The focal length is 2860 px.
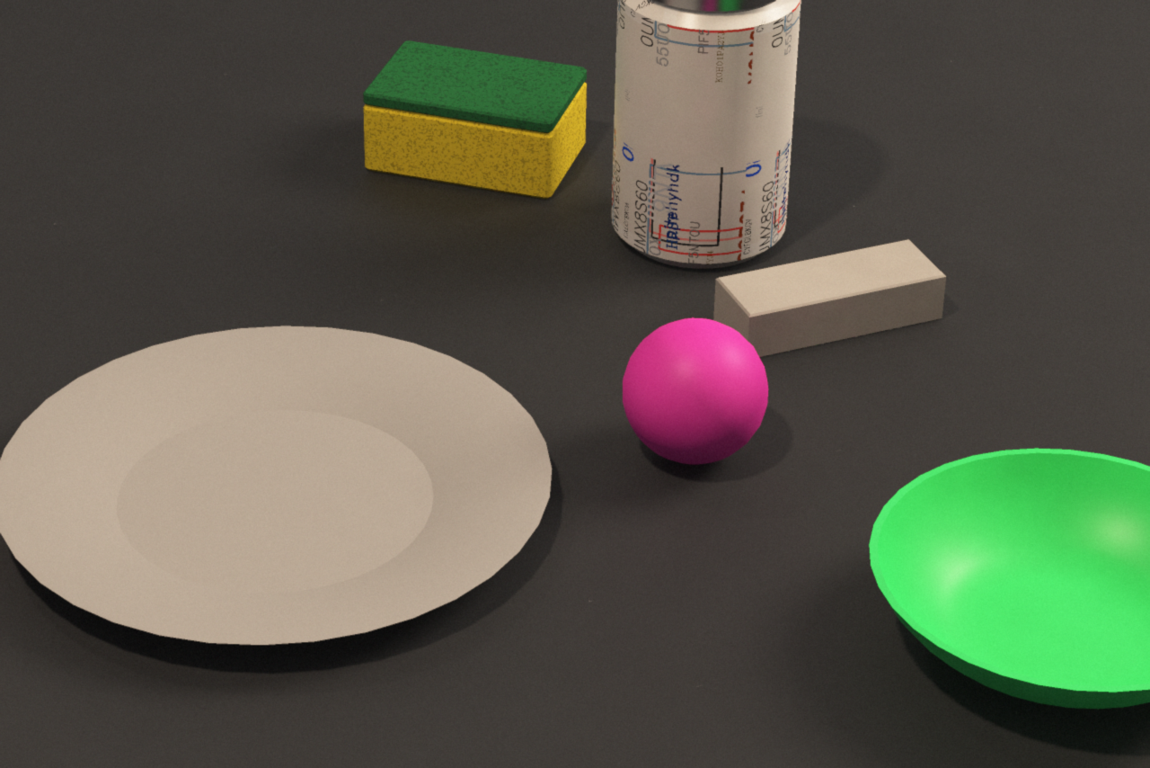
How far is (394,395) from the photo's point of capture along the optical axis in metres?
1.139

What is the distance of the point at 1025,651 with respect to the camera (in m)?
1.018

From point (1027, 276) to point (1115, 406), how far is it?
104 millimetres

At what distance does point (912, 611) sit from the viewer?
101.6 cm

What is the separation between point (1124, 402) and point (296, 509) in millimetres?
341

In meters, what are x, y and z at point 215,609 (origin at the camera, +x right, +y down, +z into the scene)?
(-0.128, 0.080, 1.019)

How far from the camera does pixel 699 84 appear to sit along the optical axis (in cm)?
119.1

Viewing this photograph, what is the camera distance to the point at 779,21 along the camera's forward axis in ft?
3.898

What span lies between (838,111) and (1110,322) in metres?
0.215

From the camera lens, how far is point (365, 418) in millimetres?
1134

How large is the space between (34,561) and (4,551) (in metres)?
0.035

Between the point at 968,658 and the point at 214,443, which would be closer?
the point at 968,658

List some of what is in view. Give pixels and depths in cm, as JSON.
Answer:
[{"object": "sponge", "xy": [475, 119], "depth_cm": 128.1}, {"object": "ball", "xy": [694, 391], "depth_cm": 108.3}]

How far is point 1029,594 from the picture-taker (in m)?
1.046

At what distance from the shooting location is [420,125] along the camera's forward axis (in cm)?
129.2

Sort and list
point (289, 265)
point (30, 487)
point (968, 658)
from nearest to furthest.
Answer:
point (968, 658)
point (30, 487)
point (289, 265)

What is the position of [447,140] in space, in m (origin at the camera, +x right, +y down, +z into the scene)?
(-0.057, -0.110, 1.292)

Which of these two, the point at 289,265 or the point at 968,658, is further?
the point at 289,265
